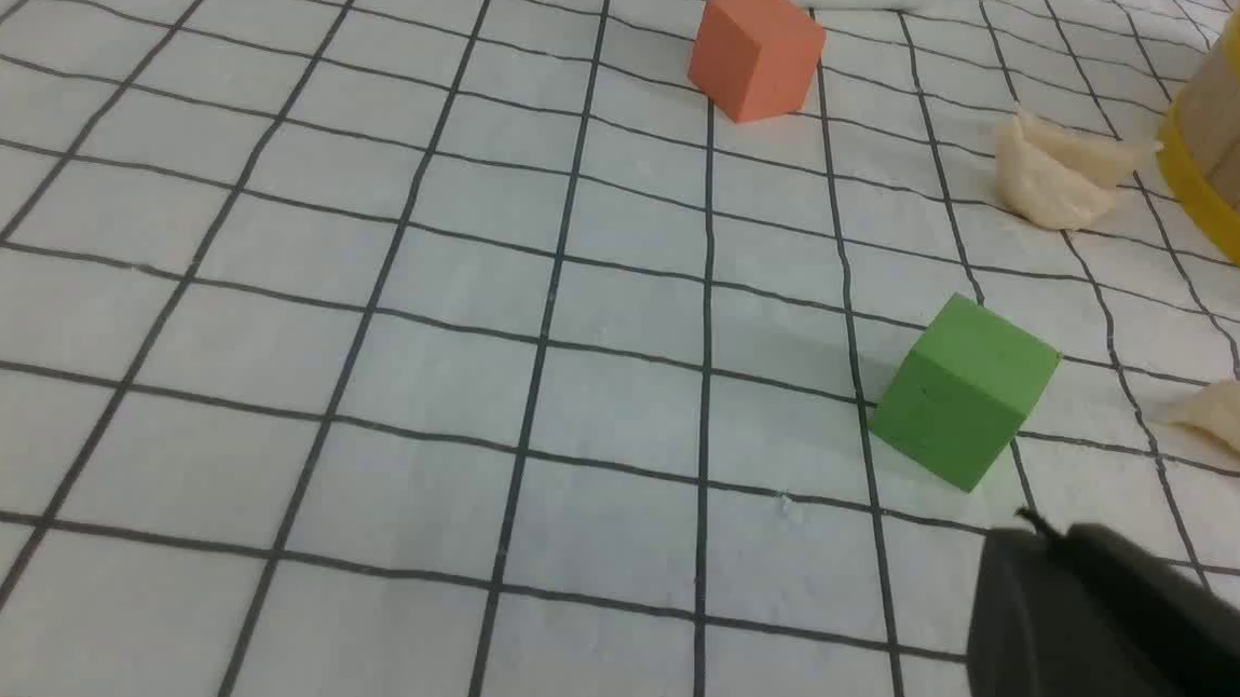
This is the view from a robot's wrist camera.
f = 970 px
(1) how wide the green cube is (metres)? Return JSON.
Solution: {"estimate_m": 0.035}
